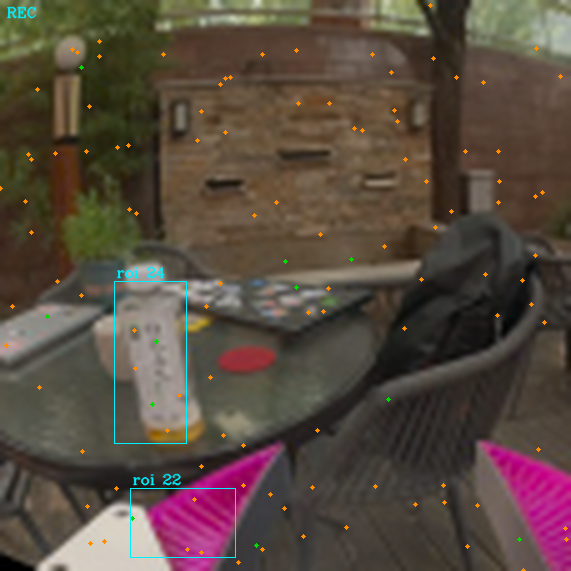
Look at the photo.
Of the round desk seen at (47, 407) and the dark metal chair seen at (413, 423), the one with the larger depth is the dark metal chair.
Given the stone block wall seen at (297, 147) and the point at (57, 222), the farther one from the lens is the stone block wall seen at (297, 147).
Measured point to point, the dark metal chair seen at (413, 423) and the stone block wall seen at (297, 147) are 11.3 feet apart.
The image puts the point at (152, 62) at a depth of 9.6 feet.
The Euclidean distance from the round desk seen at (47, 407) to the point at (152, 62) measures 10.2 feet.
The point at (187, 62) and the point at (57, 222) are 6.2 feet apart.
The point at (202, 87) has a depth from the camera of 11.6 feet.
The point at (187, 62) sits 11.6 feet from the camera.
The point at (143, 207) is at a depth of 11.9 feet.
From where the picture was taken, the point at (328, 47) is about 12.1 feet away.
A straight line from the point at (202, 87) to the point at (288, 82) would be 2.5 feet long.
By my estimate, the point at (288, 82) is 11.9 feet from the camera.
